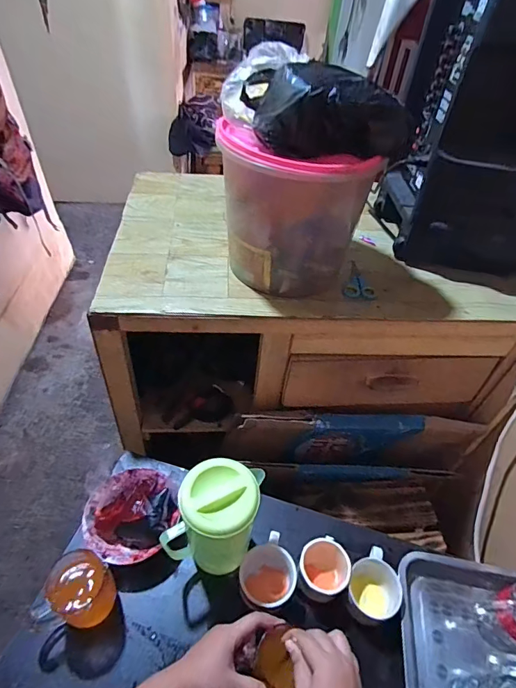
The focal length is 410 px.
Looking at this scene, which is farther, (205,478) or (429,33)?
(429,33)

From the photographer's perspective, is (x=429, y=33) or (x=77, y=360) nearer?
(x=429, y=33)

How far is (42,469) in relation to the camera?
4.719 ft

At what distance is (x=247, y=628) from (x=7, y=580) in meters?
1.02

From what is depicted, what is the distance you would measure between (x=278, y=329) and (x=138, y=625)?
49.8 centimetres

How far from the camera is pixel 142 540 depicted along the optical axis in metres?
0.68

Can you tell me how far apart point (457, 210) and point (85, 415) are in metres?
1.52

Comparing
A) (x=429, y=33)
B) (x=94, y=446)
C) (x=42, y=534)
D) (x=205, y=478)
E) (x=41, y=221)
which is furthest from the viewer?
(x=41, y=221)

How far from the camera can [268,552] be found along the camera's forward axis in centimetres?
65.7

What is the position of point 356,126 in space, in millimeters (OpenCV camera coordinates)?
(130, -286, 543)

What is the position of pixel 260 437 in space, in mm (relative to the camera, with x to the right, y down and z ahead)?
(5, 194, 855)

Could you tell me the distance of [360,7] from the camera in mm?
1113

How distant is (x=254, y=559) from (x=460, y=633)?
13.22 inches

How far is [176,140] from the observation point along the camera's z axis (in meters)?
2.63

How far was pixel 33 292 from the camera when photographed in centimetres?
180.1

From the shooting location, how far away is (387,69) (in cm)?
102.2

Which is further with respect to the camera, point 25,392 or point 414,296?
point 25,392

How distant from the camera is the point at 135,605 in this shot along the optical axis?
624mm

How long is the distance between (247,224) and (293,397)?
0.35 meters

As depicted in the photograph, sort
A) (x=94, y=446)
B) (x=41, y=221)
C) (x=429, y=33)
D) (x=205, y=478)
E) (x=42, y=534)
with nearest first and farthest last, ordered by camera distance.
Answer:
(x=205, y=478) < (x=429, y=33) < (x=42, y=534) < (x=94, y=446) < (x=41, y=221)

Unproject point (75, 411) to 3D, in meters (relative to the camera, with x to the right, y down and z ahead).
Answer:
(-0.740, 0.275, 1.672)

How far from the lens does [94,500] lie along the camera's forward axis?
66.8 cm

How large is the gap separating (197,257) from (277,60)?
1.106ft
